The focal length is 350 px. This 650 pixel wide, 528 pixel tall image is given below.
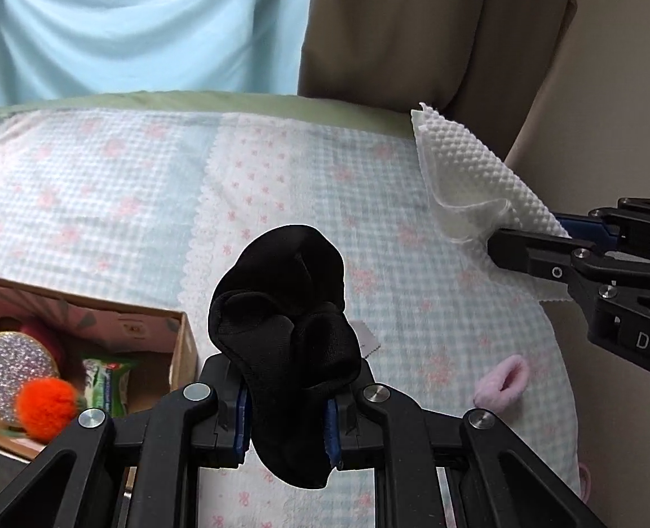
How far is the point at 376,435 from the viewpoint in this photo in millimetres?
75

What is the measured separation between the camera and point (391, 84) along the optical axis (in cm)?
68.9

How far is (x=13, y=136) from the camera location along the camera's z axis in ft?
1.623

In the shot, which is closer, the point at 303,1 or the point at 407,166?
the point at 407,166

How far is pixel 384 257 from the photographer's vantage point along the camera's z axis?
48.1 cm

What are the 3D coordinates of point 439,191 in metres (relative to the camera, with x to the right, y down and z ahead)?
(0.052, -0.032, 0.149)

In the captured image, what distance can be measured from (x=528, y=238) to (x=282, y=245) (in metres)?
0.105

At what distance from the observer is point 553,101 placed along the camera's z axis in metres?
0.580

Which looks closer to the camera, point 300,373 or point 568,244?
point 300,373

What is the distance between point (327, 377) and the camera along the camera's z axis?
0.297 feet

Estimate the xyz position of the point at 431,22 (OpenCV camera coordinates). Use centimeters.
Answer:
(23.0, -47.5, 55.1)

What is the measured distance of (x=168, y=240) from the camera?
436 millimetres

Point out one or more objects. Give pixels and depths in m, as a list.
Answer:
- fuzzy orange pom-pom (48,408): 0.223 m
- box (180,351): 0.264 m
- round glittery silver disc (15,365): 0.237 m
- bunched black fabric sock (287,339): 0.089 m
- green-and-white packet (109,382): 0.275 m
- cloth (467,176): 0.141 m

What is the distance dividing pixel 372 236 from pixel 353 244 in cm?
3.5

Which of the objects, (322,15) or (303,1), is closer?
(322,15)

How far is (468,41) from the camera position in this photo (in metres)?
0.585

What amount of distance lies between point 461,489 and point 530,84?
84.1 cm

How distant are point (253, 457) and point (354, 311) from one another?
0.208 meters
